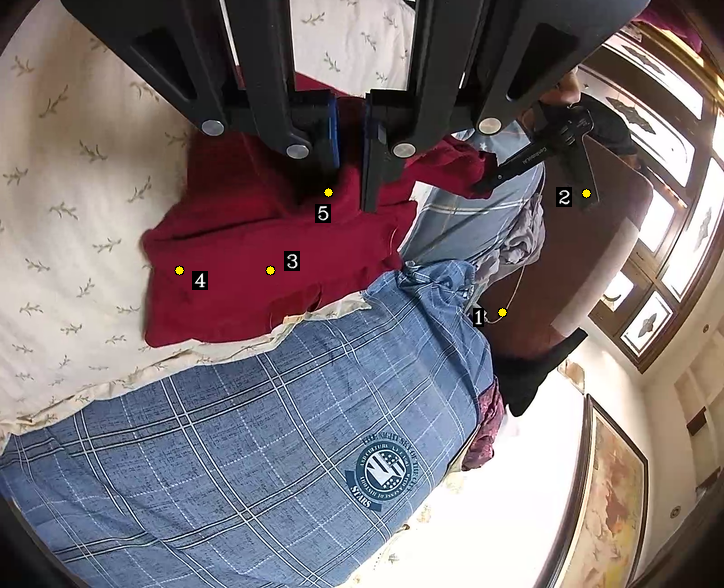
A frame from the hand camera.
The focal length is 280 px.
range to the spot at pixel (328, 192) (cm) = 9.5
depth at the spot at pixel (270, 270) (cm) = 27.8
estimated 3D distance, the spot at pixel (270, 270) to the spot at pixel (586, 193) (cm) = 36.4
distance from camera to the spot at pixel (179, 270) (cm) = 19.8
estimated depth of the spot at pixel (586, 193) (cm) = 22.8
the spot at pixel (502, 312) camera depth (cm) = 79.2
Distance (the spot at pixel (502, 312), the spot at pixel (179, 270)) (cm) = 85.4
